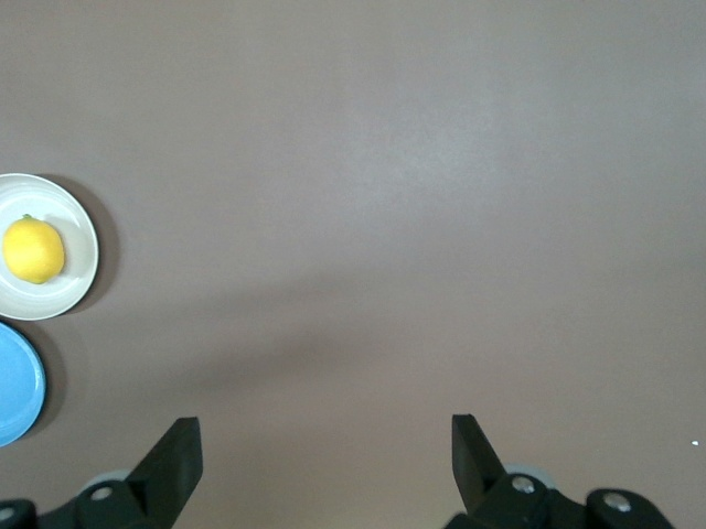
The distance between the lens and the spot at pixel [271, 217] is 58.6cm.
The spot at pixel [307, 57] is at a depth of 55.9cm.
In camera coordinates, the spot at pixel [642, 392] has a depth of 61.4cm.
The distance between the lens and the spot at pixel [268, 186] is 58.0cm.
Along the camera's viewing axis, the spot at pixel [3, 176] is 56.3cm out.
